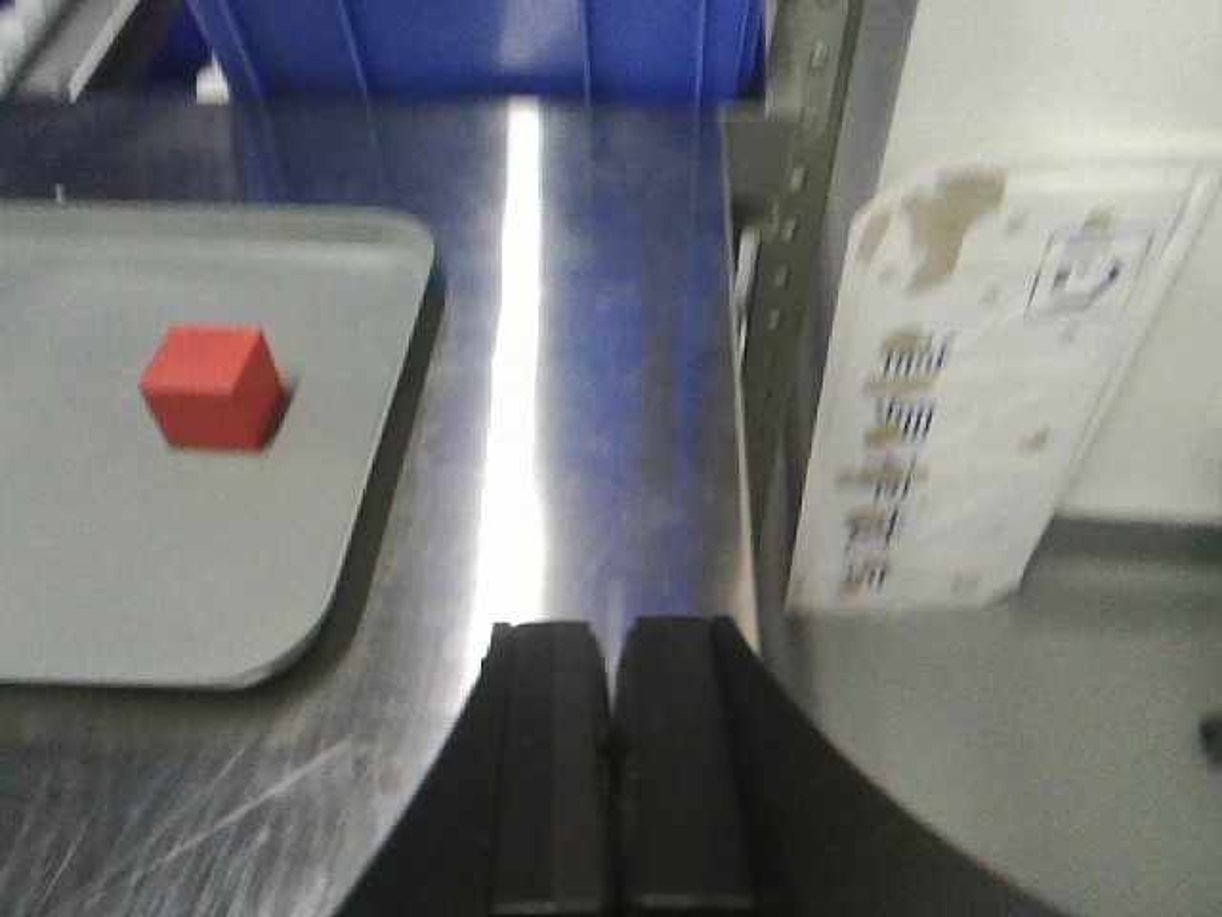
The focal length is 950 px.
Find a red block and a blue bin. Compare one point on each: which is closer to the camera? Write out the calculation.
Red block: pixel (210, 383), depth ≈ 33.7 cm
Blue bin: pixel (417, 48), depth ≈ 54.4 cm
Depths: 33.7 < 54.4
Answer: red block
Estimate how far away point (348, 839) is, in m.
0.27
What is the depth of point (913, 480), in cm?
106.5
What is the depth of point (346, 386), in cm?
38.4
